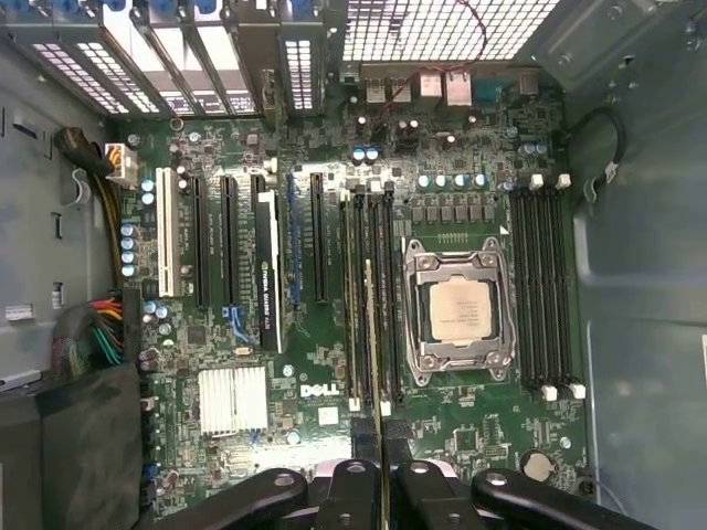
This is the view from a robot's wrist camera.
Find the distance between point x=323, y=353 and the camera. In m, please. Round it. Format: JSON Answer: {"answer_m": 0.30}
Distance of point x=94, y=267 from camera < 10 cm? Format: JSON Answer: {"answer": false}
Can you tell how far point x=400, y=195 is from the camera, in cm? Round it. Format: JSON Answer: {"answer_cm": 31}
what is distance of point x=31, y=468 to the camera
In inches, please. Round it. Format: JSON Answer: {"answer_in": 7}
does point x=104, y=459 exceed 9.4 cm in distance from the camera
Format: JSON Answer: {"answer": true}
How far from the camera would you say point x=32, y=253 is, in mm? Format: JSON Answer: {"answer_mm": 218}
